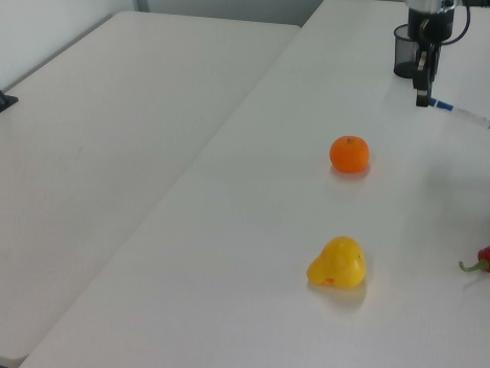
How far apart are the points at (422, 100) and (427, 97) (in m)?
0.011
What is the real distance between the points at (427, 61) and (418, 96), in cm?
8.0
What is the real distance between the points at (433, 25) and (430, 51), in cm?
4.6
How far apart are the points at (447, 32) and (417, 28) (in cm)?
5.1
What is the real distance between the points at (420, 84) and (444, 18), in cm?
12.1
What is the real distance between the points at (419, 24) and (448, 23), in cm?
4.9
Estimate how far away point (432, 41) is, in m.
1.054
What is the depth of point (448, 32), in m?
1.058
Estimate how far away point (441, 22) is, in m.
1.038
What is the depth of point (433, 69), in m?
1.096
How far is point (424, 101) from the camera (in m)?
1.132
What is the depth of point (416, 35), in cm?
106.1
